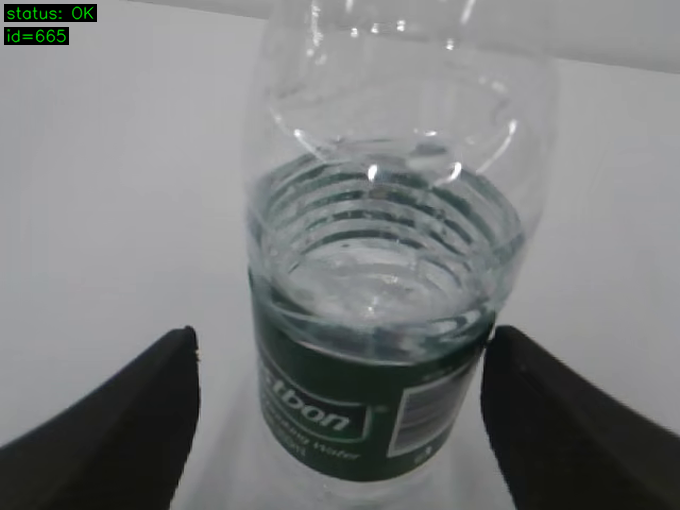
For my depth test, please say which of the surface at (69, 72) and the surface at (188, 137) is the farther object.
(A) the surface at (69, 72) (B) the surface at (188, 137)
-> (A)
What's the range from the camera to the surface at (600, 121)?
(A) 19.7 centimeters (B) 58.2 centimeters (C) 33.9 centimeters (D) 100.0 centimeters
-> (C)
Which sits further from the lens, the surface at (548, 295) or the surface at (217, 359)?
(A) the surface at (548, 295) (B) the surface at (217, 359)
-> (A)
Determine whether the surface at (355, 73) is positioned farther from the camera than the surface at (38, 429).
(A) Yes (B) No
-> (A)
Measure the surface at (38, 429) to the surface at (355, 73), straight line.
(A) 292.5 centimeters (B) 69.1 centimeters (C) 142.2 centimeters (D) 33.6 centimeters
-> (D)
